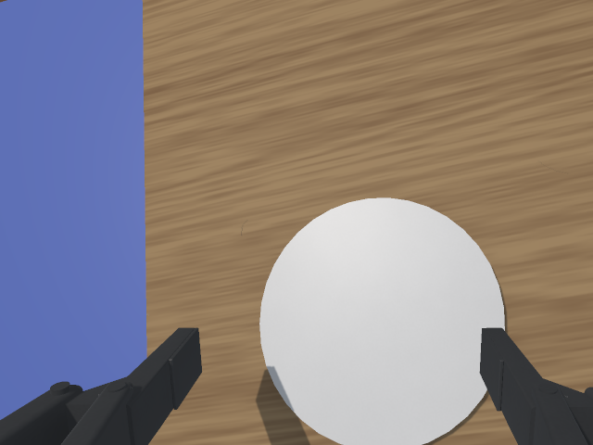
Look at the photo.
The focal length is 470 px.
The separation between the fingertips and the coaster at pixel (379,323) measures 1.3 in.
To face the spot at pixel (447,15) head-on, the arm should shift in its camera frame up.
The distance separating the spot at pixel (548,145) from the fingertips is 4.9 in.
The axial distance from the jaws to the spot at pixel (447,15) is 3.7 in.
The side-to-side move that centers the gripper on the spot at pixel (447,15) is 1.9 in right.
